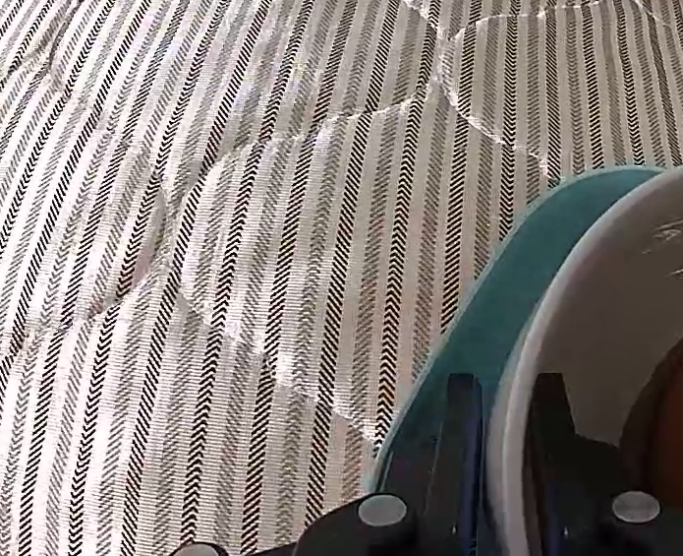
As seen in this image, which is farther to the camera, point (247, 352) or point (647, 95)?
point (647, 95)

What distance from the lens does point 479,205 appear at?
180 mm

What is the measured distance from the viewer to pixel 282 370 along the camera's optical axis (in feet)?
0.526

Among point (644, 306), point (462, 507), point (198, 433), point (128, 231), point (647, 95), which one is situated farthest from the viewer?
point (647, 95)

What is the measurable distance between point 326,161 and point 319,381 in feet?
0.221

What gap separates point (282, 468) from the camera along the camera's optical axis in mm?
150

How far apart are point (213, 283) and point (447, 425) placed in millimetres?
95

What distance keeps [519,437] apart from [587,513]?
0.015m

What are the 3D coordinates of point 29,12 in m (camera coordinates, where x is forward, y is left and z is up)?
(0.210, 0.137, 0.103)

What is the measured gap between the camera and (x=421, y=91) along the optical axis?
198mm

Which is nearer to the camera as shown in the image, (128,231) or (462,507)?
(462,507)

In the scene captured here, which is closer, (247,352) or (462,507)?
(462,507)

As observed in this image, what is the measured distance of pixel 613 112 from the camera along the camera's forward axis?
0.649 feet

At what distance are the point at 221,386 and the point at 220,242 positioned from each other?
0.042 metres

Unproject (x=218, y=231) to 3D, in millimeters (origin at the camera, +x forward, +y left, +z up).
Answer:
(176, 37, 13)

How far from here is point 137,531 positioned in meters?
0.142

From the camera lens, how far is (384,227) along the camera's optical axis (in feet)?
0.581

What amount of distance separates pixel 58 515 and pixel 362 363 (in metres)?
0.096

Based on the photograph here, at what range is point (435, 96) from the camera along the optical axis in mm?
197

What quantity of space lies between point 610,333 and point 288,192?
10.3 cm

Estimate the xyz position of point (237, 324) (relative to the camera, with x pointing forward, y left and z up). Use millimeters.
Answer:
(165, 29, -13)

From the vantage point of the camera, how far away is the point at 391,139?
189 mm

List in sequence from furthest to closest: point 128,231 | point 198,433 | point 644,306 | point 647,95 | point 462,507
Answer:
point 647,95 > point 128,231 > point 198,433 > point 644,306 > point 462,507
